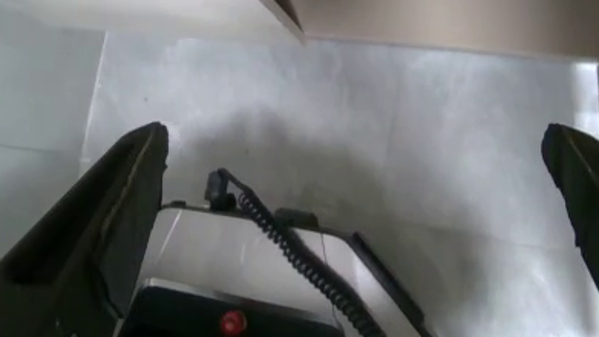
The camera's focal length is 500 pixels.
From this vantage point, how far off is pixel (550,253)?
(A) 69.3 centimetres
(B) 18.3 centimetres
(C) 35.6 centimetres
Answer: (A) 69.3 centimetres
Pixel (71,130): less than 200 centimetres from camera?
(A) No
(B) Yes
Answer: (B) Yes
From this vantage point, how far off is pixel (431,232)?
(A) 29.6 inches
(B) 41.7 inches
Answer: (A) 29.6 inches
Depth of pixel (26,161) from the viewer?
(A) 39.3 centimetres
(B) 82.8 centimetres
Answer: (B) 82.8 centimetres
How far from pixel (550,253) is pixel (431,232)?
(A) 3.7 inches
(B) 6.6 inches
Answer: (B) 6.6 inches
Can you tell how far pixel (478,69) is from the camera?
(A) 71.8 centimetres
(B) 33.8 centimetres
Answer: (A) 71.8 centimetres
